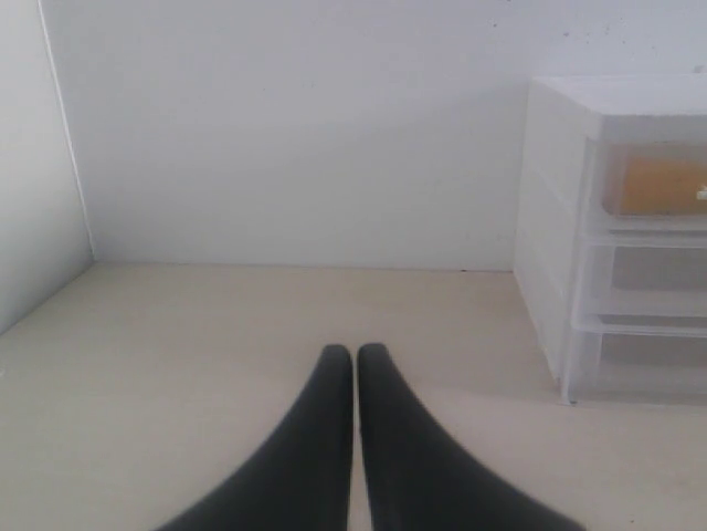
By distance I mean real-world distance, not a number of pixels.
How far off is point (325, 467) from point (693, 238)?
41.1 cm

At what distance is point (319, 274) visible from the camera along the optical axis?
2.265ft

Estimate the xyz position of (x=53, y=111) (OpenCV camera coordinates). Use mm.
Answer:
(-357, -155, 658)

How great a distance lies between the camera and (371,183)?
0.653 meters

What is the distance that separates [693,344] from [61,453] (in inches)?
19.19

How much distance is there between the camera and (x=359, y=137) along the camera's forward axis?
634 mm

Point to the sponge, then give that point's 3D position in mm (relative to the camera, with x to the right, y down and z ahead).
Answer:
(652, 181), at (213, -42, 388)

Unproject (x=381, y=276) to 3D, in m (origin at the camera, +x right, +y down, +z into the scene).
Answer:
(0.038, 0.044, 0.685)

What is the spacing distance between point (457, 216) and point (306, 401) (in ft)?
1.920

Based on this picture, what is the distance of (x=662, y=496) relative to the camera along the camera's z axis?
35.9 cm

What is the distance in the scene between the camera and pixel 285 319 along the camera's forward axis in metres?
0.589

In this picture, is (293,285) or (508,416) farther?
(293,285)

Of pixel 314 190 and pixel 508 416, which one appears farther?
pixel 314 190

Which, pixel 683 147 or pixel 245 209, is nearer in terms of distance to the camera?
pixel 683 147

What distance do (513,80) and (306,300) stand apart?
334 mm

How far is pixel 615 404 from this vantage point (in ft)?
1.458

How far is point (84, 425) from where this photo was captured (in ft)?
1.450

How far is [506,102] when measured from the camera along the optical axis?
1.971ft

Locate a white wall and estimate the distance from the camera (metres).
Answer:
(297,133), 0.641 metres
